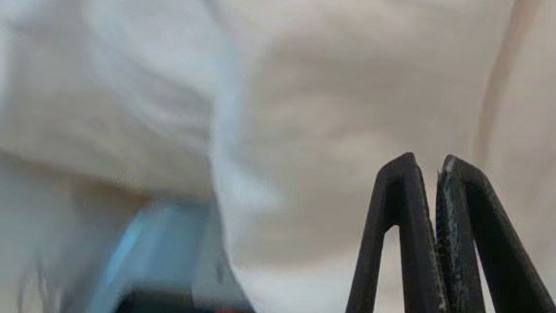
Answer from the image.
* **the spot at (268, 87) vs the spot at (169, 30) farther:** the spot at (169, 30)
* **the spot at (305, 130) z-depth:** 7 inches
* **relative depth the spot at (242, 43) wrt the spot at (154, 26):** -4 inches
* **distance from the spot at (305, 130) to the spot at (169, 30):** 5 inches
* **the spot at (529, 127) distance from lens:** 6 inches
